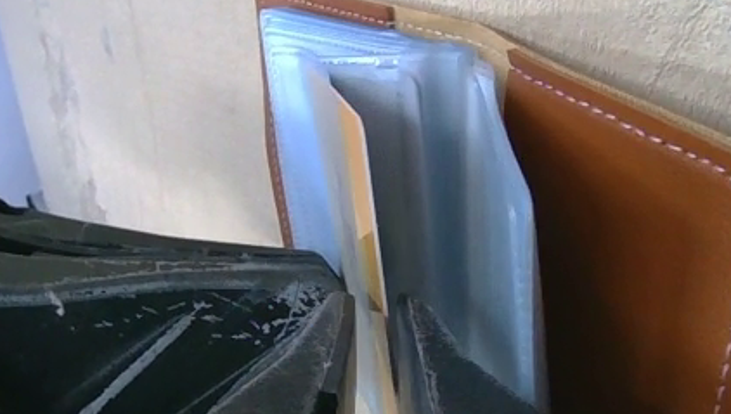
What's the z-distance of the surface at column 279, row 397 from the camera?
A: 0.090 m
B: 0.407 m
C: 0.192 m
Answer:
A
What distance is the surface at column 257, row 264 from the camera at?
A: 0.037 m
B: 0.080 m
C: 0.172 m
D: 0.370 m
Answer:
C
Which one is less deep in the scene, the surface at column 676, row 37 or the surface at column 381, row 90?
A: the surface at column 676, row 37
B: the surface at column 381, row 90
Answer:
A
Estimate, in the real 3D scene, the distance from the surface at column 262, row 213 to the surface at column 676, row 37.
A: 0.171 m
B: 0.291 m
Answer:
A
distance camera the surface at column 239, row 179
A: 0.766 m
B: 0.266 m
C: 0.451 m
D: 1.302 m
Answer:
B
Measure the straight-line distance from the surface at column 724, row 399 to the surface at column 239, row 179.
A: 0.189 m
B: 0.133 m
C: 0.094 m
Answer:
A
